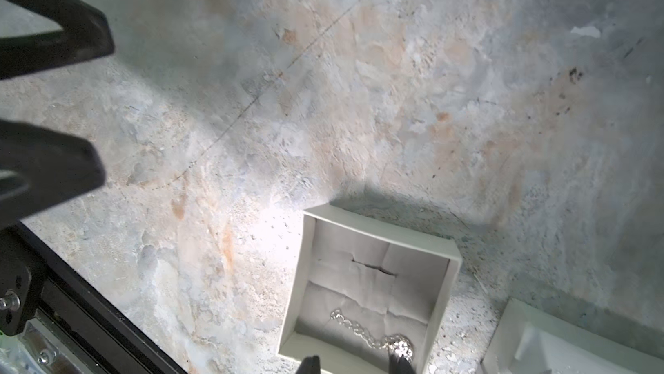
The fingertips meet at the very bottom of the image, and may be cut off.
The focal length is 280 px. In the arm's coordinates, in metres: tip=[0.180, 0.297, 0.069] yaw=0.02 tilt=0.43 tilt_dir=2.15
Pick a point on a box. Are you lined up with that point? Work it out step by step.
Box: at (381, 271)
Going straight down, the gripper lands at: (376, 300)
Error right in the image ≈ 0.002 m
Error up in the image ≈ 0.016 m
Image right, in the arm's axes = (cos(yaw), sin(yaw)) = (cos(0.02), sin(0.02)) = (1.000, 0.020)
Image up, in the arm's axes = (-sin(yaw), cos(yaw)) = (-0.020, 1.000)
Move = error right × image right + error up × image up = 0.002 × (1.000, 0.020) + 0.016 × (-0.020, 1.000) = (0.002, 0.016) m
New position = tip + move = (0.180, 0.297) + (0.002, 0.016) = (0.182, 0.313) m
Distance to move = √(0.002² + 0.016²) = 0.016 m
Lined up (within 0.02 m)? 0.016 < 0.02, so yes
